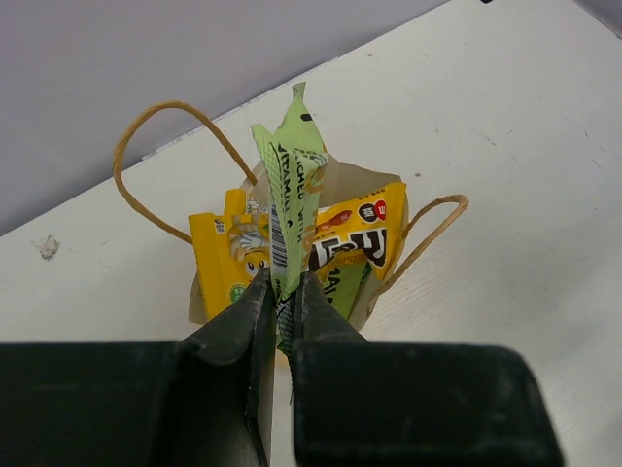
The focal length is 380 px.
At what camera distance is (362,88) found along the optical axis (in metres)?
0.54

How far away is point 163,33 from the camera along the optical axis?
39.2cm

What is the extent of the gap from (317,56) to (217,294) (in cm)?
43.9

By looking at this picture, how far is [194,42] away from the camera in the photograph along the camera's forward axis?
1.379 feet

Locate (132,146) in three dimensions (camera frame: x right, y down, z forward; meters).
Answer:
(-0.223, -0.119, 0.496)

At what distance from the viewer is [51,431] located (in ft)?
0.10

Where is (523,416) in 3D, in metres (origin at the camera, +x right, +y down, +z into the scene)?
(0.018, 0.014, 0.030)

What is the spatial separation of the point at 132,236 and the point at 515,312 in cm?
45.9

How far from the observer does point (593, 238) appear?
1.467ft

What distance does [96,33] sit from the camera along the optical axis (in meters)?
0.35

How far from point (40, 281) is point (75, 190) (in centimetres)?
12.4

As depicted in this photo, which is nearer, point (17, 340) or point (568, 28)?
point (17, 340)

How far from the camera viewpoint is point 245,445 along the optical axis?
0.241 feet

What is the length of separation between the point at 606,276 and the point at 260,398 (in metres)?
0.50

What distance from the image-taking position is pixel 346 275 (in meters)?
0.23

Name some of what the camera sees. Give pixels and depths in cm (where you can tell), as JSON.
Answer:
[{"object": "yellow candy wrapper", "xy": [358, 231], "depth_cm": 22.4}, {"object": "green packet", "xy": [290, 180]}]

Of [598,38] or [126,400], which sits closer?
[126,400]
